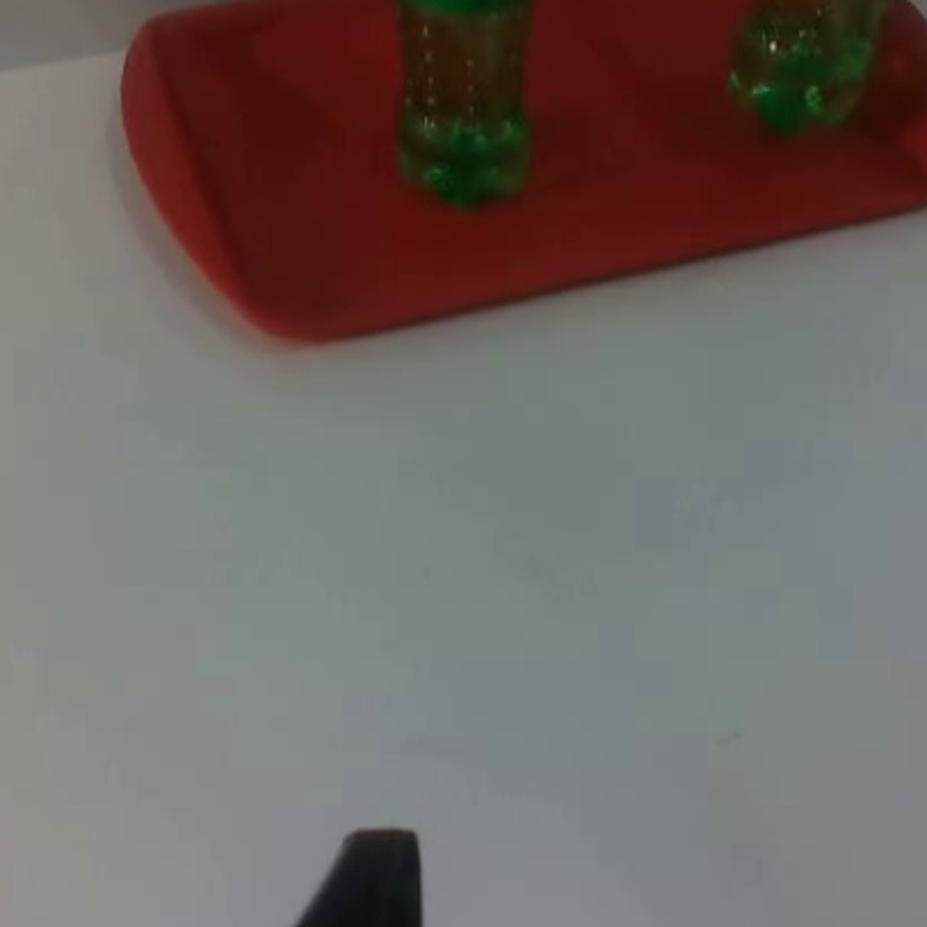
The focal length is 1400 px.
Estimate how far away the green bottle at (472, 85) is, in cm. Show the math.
True span: about 5.0 cm
Edges: (405, 85), (521, 85)
Apparent span = 521 - 405 = 116 px
Distance from the camera = focal length * true span / apparent span = 1400 * 5.0 / 116 = 60.3 cm
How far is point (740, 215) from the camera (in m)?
0.632
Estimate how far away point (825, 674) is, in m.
0.480
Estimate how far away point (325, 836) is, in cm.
43.8
